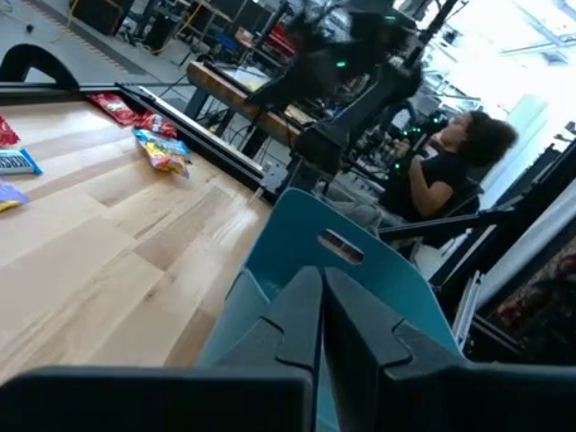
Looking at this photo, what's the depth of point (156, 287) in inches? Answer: 14.8
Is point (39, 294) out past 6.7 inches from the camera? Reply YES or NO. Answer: YES
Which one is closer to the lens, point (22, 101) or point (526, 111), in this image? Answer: point (22, 101)
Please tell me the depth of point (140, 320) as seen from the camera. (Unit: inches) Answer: 13.1
